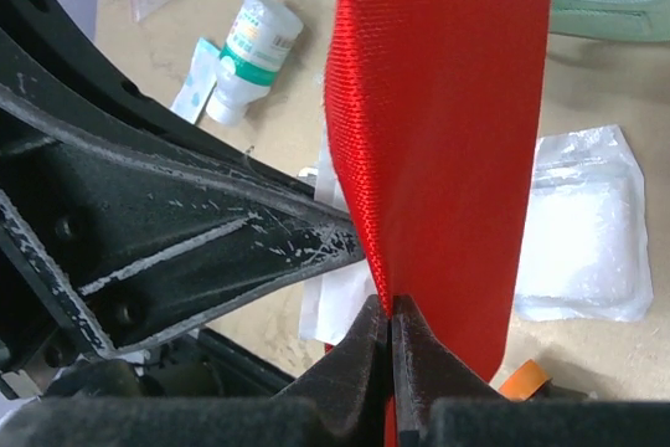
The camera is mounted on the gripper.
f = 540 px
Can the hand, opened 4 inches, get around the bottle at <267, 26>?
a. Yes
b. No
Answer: a
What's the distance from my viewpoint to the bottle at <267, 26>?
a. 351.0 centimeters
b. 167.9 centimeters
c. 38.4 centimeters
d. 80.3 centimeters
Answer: c
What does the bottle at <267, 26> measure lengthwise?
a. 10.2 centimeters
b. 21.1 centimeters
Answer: a
